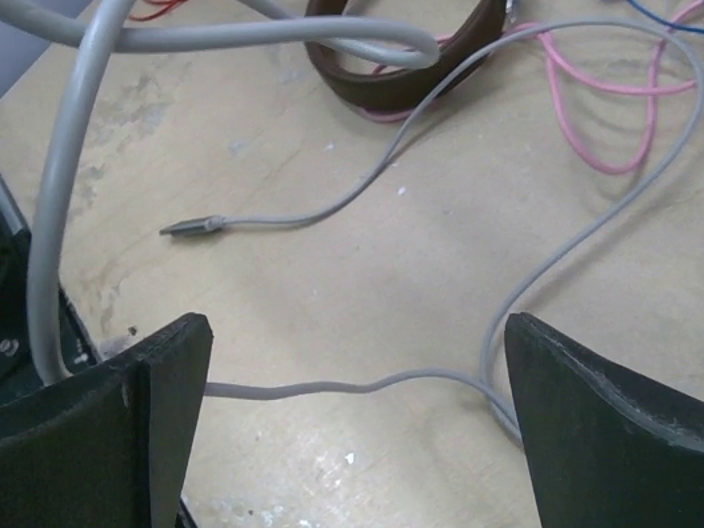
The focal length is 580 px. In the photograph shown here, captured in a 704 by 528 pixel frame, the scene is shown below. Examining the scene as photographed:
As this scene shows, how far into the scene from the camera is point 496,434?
0.954 ft

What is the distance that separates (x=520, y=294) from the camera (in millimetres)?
313

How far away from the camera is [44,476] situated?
73 millimetres

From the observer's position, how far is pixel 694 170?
0.983 ft

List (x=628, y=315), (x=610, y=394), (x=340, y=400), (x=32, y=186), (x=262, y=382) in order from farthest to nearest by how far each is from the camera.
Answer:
(x=32, y=186), (x=262, y=382), (x=340, y=400), (x=628, y=315), (x=610, y=394)

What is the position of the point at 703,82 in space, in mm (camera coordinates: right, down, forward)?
(195, -101, 315)

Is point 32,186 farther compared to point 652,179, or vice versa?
point 32,186

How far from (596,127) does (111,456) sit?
0.32 m

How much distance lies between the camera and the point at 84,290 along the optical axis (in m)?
0.46

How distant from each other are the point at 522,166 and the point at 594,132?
4.4 cm

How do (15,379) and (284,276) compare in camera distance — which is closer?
(284,276)

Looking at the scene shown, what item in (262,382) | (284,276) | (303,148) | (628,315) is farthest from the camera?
(303,148)

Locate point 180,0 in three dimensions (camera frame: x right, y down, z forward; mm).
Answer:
(-166, -255, 562)

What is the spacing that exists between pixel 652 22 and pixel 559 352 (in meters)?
0.32

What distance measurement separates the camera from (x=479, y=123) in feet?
1.20

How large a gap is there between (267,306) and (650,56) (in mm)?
278

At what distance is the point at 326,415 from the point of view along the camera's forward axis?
334 millimetres

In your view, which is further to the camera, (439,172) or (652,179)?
(439,172)

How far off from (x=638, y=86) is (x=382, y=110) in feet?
0.52

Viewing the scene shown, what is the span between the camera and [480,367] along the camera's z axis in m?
0.31

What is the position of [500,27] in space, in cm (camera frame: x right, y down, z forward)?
(9.4, -14.9, 36.2)

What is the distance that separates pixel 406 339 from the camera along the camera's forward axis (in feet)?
1.09

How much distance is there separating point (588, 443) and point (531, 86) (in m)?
0.31
